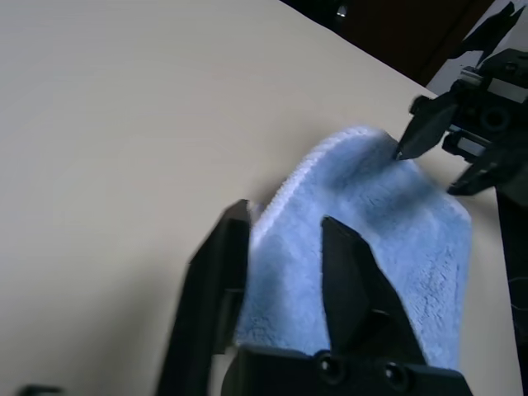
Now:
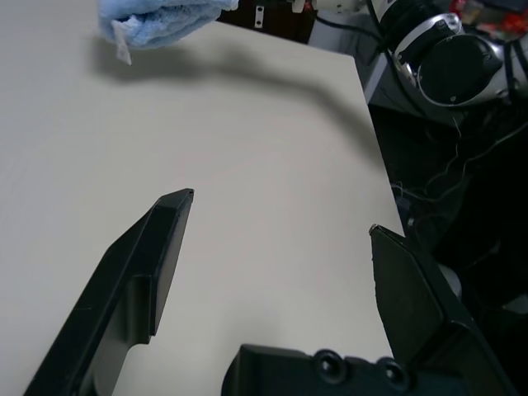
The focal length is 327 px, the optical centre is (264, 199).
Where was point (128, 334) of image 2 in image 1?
on the gripper
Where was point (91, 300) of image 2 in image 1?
on the gripper
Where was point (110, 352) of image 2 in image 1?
on the gripper
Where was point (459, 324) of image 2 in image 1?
on the gripper
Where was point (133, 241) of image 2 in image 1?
on the gripper
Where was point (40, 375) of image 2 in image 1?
on the gripper
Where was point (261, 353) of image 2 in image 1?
on the gripper
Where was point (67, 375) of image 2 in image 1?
on the gripper
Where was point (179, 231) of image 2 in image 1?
on the gripper
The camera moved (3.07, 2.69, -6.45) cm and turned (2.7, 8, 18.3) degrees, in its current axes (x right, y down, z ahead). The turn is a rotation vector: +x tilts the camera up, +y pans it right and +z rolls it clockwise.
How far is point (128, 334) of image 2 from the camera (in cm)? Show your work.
Same point in image 1: it moves with the camera, so can't triangulate
Depth by eye: about 7.5 cm
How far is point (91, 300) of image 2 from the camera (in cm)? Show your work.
Same point in image 1: it moves with the camera, so can't triangulate
Depth by eye: about 6.4 cm
